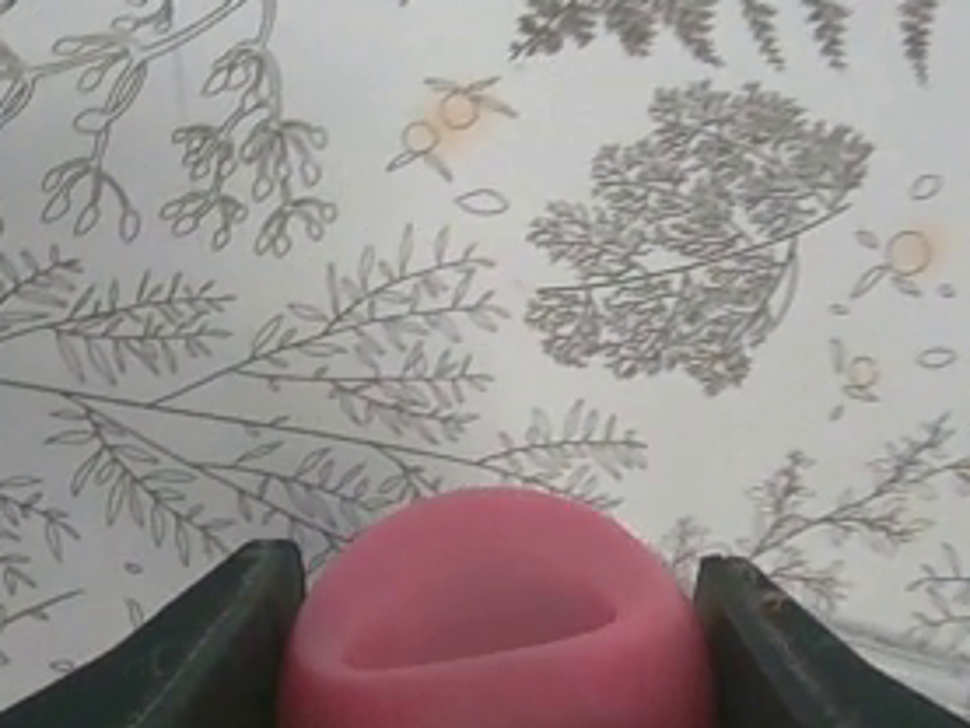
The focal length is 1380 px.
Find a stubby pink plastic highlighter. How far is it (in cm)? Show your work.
Position in the image: (495, 708)
Endpoints: (281, 710), (712, 710)
Size in the image = 712 - 281 = 431 px
True size ≈ 4.0 cm
Depth = focal length * true size / size in the image = 1380 * 4.0 / 431 = 12.8 cm
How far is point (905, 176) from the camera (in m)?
0.276
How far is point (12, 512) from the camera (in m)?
0.251
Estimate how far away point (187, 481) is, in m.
0.256
